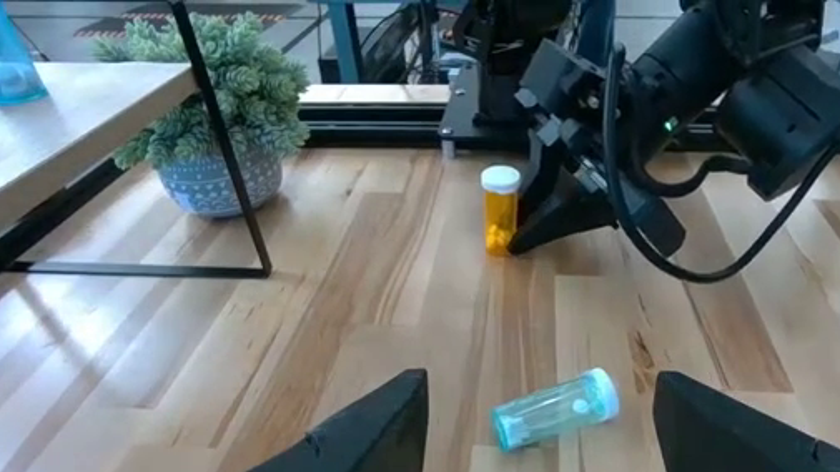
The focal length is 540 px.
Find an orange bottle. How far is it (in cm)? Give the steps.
Pixel: (501, 177)
Edge pixels: (500, 167), (500, 255)
Apparent span = 255 - 167 = 88 px
Actual span ~ 6.4 cm
Distance from the camera = focal length * actual span / apparent span = 540 * 6.4 / 88 = 39.3 cm
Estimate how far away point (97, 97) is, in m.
0.256
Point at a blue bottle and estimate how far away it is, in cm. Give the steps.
Pixel: (578, 404)
Edge pixels: (494, 430), (613, 390)
Apparent span = sqrt((613 - 494)**2 + (430 - 390)**2) = 126 px
Actual span ~ 6.4 cm
Distance from the camera = focal length * actual span / apparent span = 540 * 6.4 / 126 = 27.4 cm
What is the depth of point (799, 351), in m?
0.324
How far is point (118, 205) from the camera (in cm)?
46.7
